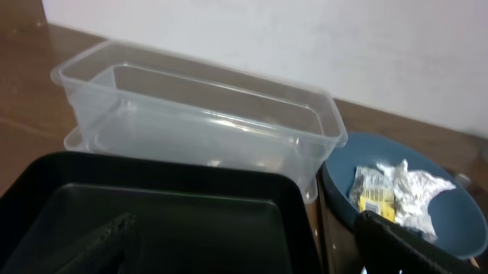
Going 90 mm along the direction the fingers point: short of the black tray at pixel [223, 216] still? Reply YES or NO.
Answer: YES
Quick one: lateral offset from the jaws to the black tray at pixel [223, 216], in millimeters?
Answer: left: 25
